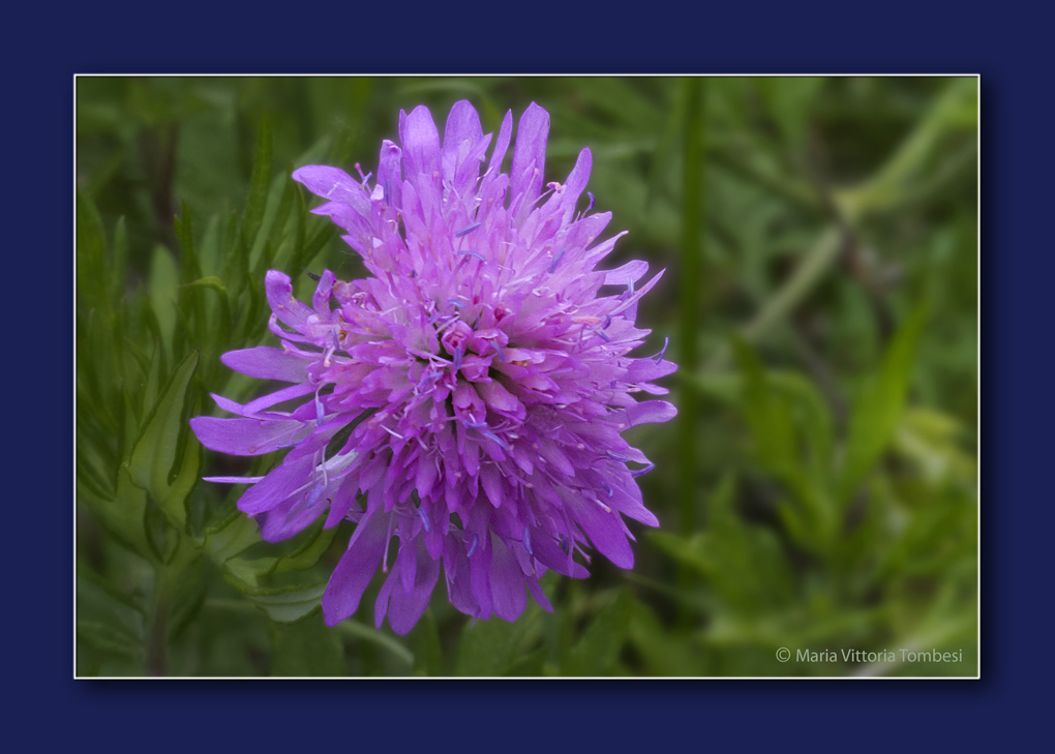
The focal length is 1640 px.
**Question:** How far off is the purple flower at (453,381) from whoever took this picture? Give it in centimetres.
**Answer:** around 10.7 cm

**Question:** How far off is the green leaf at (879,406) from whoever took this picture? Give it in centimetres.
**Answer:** around 16.3 cm

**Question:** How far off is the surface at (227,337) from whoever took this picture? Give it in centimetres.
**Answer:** around 12.3 cm

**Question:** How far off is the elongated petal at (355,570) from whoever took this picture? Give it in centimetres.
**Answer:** around 11.5 cm

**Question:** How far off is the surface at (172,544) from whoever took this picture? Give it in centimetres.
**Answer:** around 12.4 cm

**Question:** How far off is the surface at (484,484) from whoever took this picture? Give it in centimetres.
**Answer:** around 10.9 cm

